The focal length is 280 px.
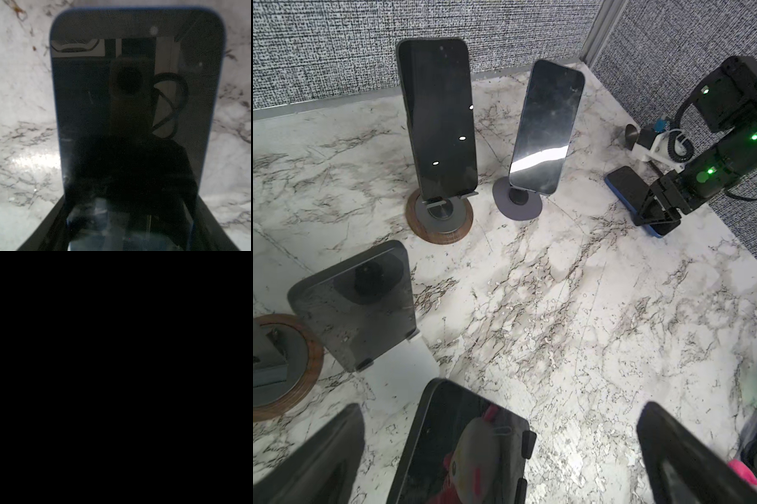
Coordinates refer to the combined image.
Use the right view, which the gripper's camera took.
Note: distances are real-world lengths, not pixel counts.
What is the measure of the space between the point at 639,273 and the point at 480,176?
299 millimetres

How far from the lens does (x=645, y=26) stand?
0.643 meters

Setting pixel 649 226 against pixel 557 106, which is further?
pixel 649 226

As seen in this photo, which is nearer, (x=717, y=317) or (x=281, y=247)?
(x=281, y=247)

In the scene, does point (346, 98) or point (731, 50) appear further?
point (731, 50)

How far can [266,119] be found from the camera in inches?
15.23

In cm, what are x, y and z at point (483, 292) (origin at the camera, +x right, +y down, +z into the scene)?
(-2.8, 5.1, 37.3)

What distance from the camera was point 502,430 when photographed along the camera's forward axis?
21.9 cm

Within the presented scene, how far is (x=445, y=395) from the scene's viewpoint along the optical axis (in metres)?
0.171

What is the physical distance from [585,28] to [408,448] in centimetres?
84.6

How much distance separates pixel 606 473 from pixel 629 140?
555mm

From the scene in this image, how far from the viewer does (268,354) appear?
215 mm

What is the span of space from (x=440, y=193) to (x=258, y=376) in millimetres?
230

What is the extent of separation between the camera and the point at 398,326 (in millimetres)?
261

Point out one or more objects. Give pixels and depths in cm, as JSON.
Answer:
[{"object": "blue phone", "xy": [626, 187], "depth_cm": 53.5}]

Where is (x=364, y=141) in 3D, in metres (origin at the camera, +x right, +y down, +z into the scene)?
(-0.209, -0.153, 0.419)

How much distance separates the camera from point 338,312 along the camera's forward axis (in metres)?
0.186

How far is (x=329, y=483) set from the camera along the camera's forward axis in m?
0.075
